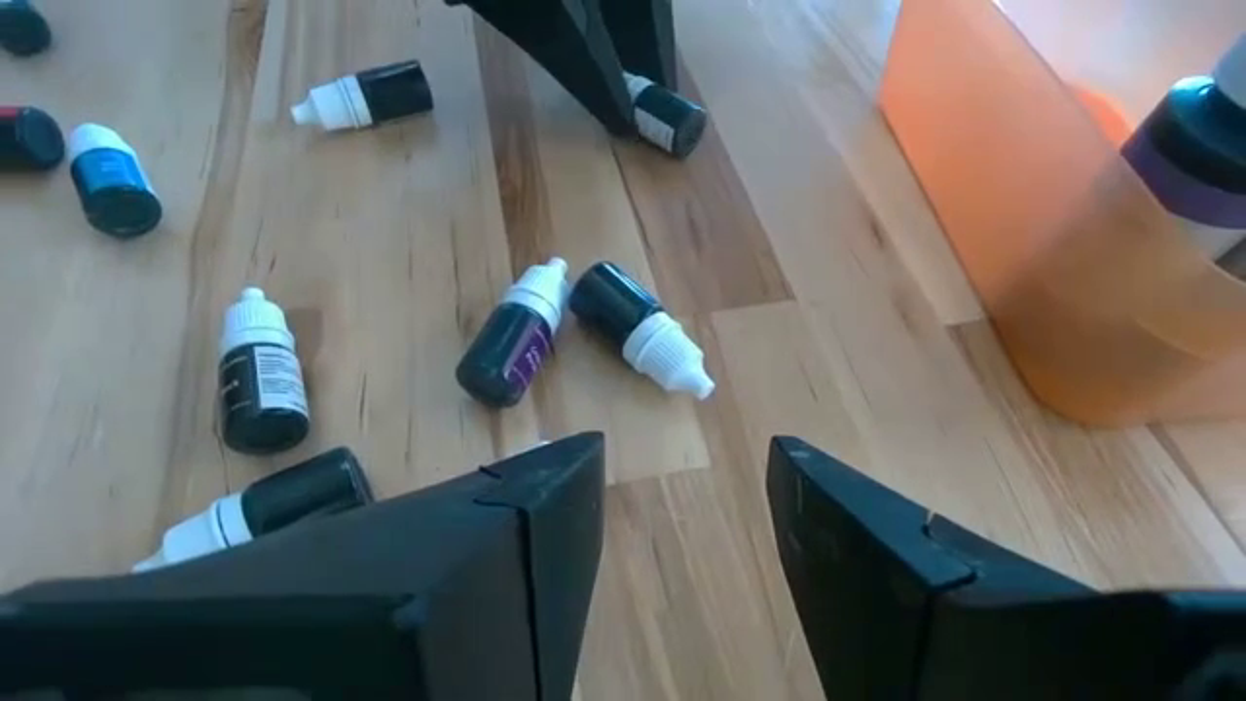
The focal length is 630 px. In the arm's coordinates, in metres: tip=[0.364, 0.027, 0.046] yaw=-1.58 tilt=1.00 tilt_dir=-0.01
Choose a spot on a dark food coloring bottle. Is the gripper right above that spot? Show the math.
Dark food coloring bottle: pixel (513, 347)
Where the gripper would land: (675, 566)
Gap right in the picture ≈ -0.042 m
Gap up in the picture ≈ 0.050 m
Picture right, in the arm's axes = (cos(yaw), sin(yaw)) = (cos(-1.58), sin(-1.58)) = (-0.009, -1.000)
Picture up, in the arm's axes = (-sin(yaw), cos(yaw)) = (1.000, -0.009)
Move = gap right × picture right + gap up × picture up = -0.042 × (-0.009, -1.000) + 0.050 × (1.000, -0.009) = (0.050, 0.042) m
Target = tip + move = (0.364, 0.027) + (0.050, 0.042) = (0.414, 0.069) m
Length of the move = √(0.050² + 0.042²) = 0.065 m
Lined up (within 0.02 m)? 0.065 ≥ 0.02, so no
